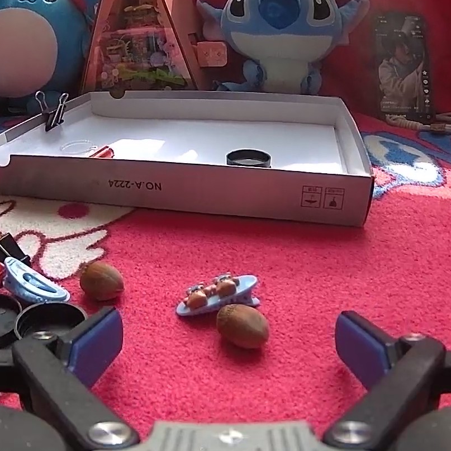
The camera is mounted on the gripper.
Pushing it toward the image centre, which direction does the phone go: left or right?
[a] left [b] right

a

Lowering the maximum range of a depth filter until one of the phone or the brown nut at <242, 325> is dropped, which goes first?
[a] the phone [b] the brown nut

a

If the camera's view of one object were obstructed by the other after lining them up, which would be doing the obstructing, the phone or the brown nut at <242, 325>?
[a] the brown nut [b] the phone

a

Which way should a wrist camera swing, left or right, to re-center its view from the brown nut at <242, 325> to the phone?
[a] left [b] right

b

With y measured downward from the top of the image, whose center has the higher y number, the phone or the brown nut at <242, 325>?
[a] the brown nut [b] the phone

a

